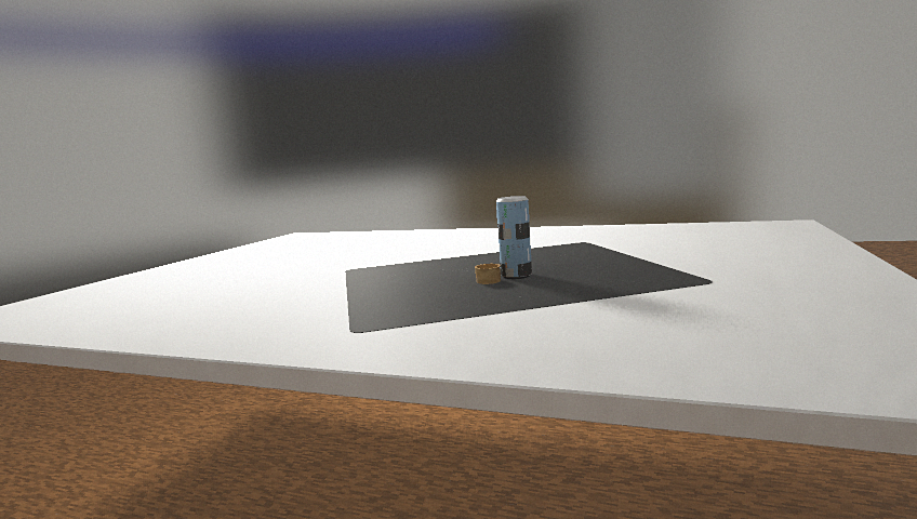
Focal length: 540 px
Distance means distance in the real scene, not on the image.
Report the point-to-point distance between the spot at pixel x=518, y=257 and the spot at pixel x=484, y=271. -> 6.1 centimeters
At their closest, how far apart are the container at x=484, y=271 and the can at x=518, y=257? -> 0.6 centimeters
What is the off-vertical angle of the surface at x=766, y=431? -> 0°
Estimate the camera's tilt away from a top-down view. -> 79°
